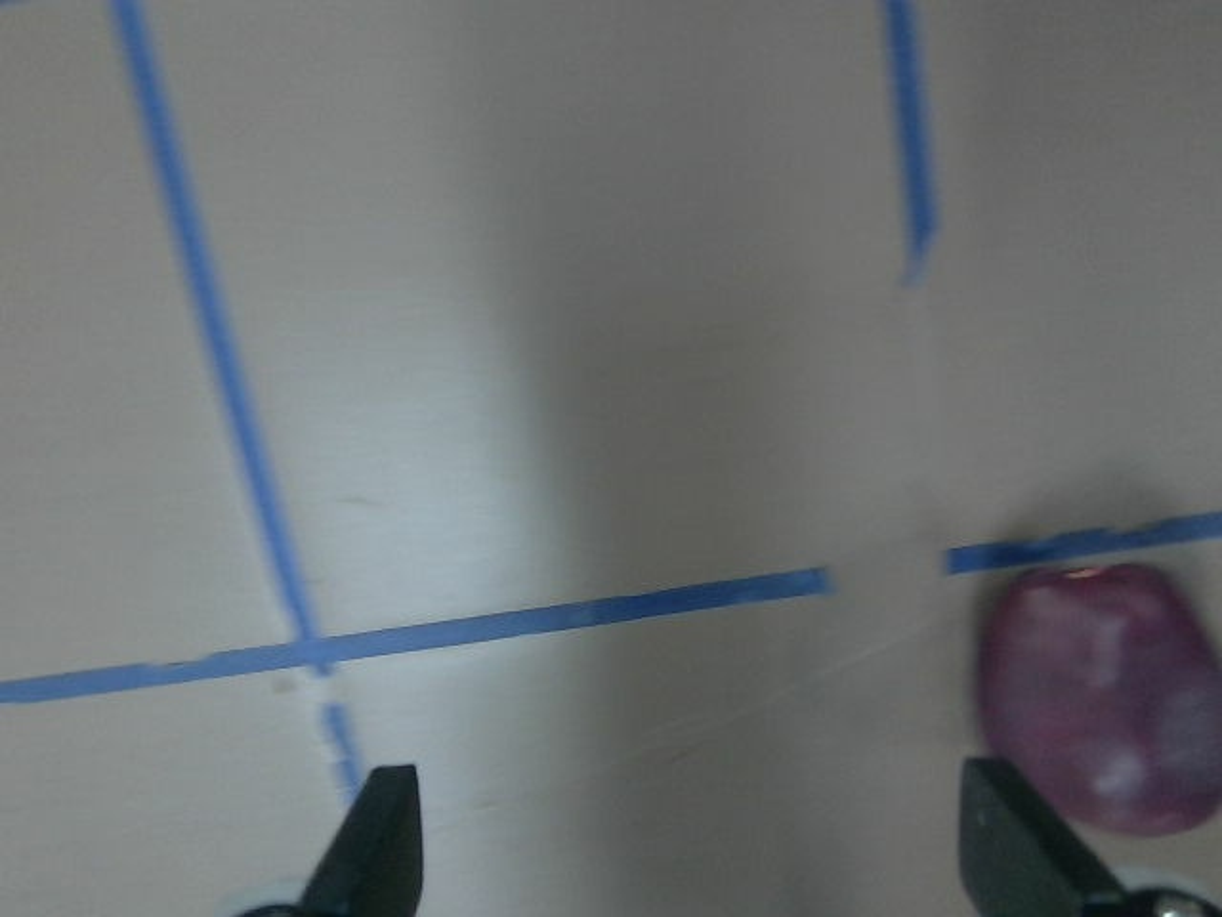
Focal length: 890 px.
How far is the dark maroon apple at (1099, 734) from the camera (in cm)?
31.7
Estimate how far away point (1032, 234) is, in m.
0.293
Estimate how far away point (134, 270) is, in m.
0.306
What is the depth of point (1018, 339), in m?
0.301
